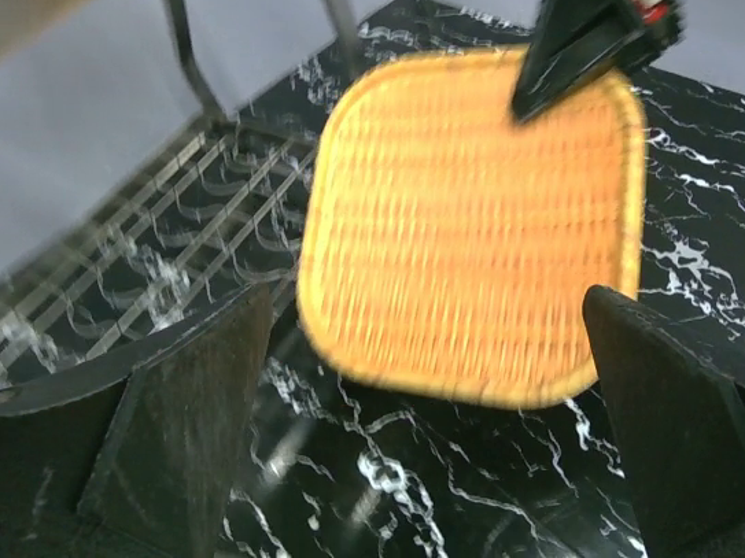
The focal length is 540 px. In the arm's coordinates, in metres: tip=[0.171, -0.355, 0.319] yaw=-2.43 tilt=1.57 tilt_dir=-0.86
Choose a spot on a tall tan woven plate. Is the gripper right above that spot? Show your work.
Tall tan woven plate: pixel (461, 229)
Spot straight below the gripper: (498, 534)
Gap right in the image: about -0.002 m
Gap up in the image: about 0.130 m
Image right, in the arm's axes = (cos(yaw), sin(yaw)) = (cos(-2.43), sin(-2.43)) = (-0.757, -0.653)
Image up, in the arm's axes = (-sin(yaw), cos(yaw)) = (0.653, -0.757)
Move = gap right * image right + gap up * image up = -0.002 * (-0.757, -0.653) + 0.130 * (0.653, -0.757) = (0.086, -0.097) m
New position = tip + move = (0.171, -0.355) + (0.086, -0.097) = (0.257, -0.452) m
Length of the move = sqrt(0.086^2 + (-0.097)^2) = 0.130 m
Lined up (within 0.02 m)? 0.130 >= 0.02, so no
